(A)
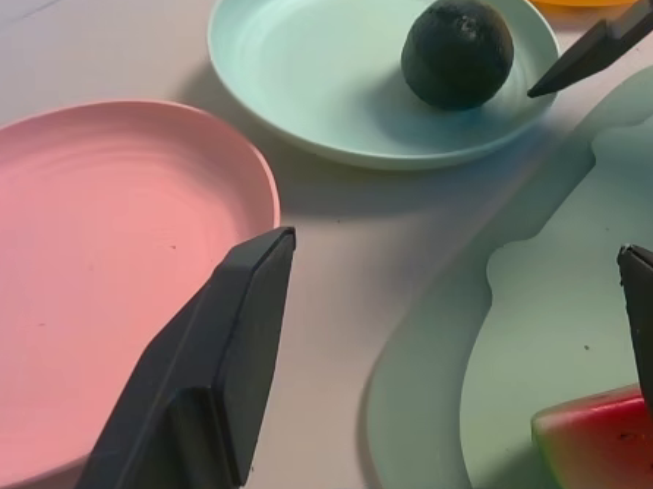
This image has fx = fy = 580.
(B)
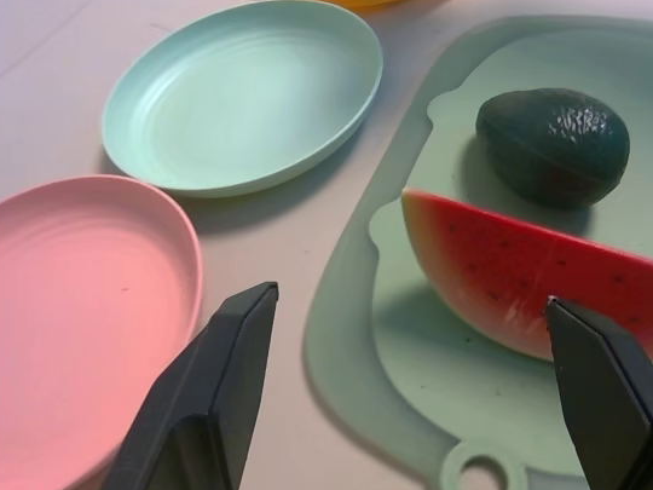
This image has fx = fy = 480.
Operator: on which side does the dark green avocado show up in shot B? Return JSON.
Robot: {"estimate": "right"}
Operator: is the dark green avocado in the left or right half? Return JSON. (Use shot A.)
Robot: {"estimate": "right"}
